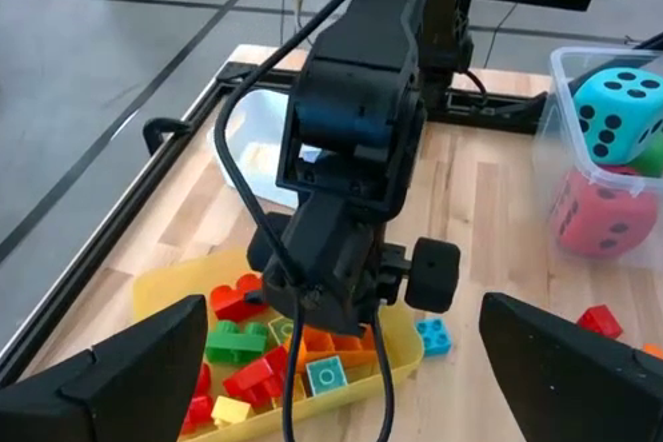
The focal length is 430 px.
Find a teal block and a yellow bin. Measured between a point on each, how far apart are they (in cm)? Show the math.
Teal block: at (326, 373), depth ≈ 40.0 cm
Yellow bin: at (192, 277), depth ≈ 48.2 cm
Offset in the image plane ≈ 16.7 cm
Depth offset = 48.2 - 40.0 = 8.2 cm
Distance = √(offset in the image plane² + depth offset²) = √(16.7² + 8.2²) = 18.6 cm
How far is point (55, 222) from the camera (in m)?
1.861
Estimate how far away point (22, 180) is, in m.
2.049
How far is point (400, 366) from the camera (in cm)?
39.4
